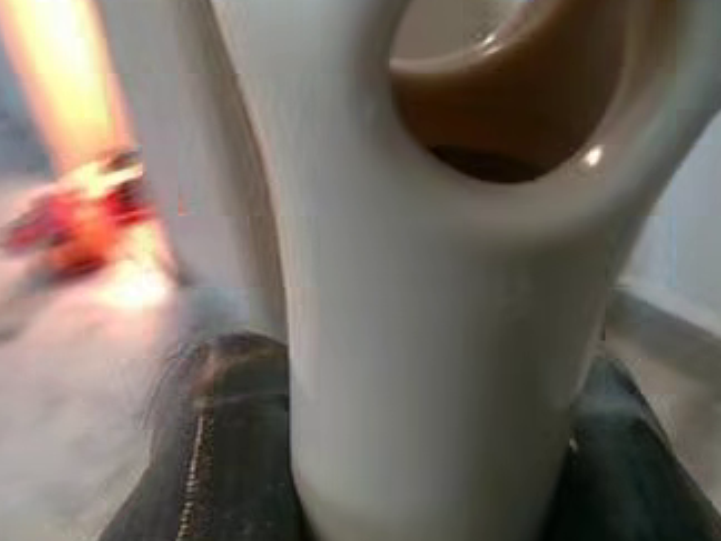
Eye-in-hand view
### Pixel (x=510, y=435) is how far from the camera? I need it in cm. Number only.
6.0

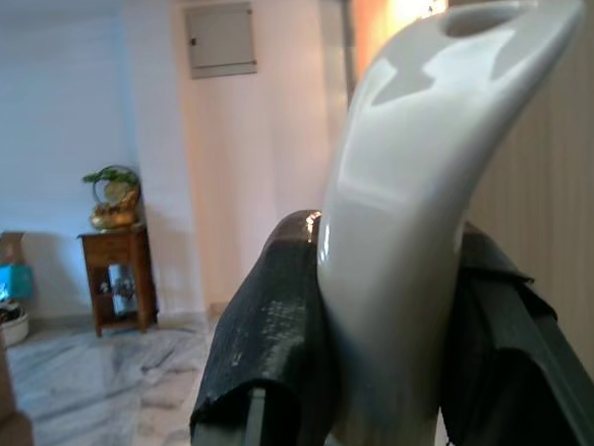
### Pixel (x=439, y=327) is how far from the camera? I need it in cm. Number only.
6.2

